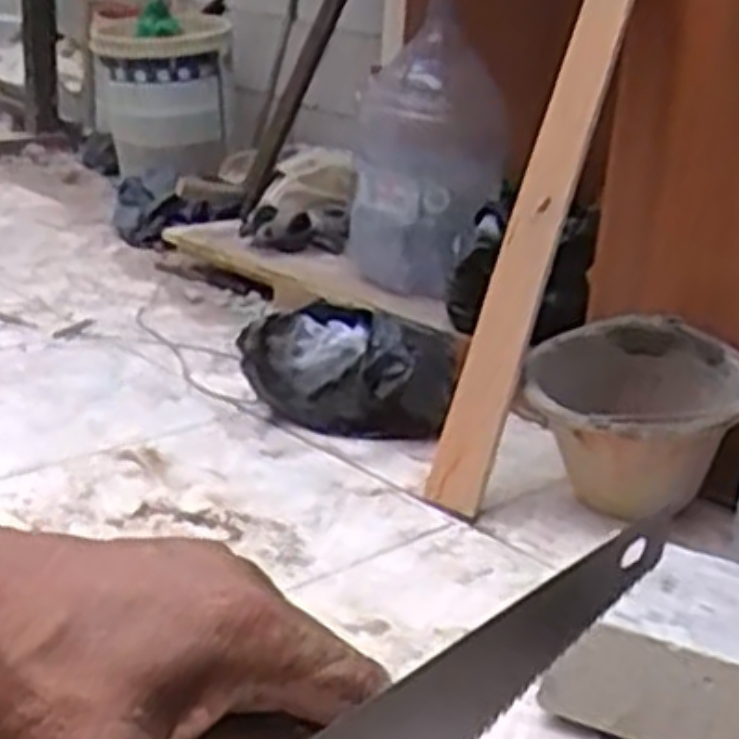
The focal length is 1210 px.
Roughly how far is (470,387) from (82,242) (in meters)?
1.102

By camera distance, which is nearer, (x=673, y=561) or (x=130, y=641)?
(x=130, y=641)

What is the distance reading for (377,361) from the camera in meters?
1.535

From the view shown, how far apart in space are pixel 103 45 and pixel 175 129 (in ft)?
0.714

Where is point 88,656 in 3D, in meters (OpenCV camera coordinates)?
(-0.076, 0.078, 0.337)

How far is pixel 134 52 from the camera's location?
2.453 metres

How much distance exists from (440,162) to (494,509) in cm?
68.6

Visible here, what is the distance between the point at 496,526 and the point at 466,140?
733 mm

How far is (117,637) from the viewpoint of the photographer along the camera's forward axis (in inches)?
13.48

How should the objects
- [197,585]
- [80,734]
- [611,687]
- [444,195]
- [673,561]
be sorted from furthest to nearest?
1. [444,195]
2. [673,561]
3. [611,687]
4. [197,585]
5. [80,734]

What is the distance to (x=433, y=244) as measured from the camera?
1887mm

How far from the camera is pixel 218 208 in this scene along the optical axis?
2384mm

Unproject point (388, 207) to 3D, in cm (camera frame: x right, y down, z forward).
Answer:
(3.0, -25.0, 186.0)

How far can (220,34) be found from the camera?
255.1 cm

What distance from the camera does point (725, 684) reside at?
955 mm

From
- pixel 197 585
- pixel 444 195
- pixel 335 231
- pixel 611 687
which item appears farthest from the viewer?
pixel 335 231

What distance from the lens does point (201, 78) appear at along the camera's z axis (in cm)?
255.3

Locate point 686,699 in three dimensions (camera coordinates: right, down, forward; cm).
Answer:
(25.7, 26.8, 97.2)

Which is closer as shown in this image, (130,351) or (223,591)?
(223,591)

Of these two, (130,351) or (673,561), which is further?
(130,351)

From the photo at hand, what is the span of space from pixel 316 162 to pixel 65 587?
90.57 inches

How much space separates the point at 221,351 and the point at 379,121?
429mm

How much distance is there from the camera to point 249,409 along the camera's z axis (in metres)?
1.631
